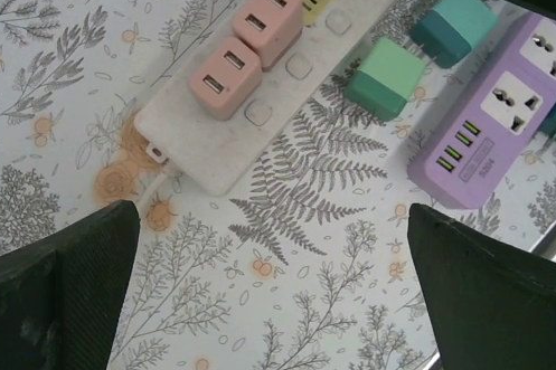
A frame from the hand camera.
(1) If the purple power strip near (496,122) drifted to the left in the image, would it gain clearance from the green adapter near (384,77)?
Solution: no
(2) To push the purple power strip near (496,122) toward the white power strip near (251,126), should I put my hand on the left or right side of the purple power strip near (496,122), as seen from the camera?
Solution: right
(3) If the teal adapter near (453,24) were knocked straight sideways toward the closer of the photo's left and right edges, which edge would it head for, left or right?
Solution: right
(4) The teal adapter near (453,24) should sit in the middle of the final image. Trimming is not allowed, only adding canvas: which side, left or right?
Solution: right
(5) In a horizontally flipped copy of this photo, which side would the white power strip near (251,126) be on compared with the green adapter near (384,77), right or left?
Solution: right
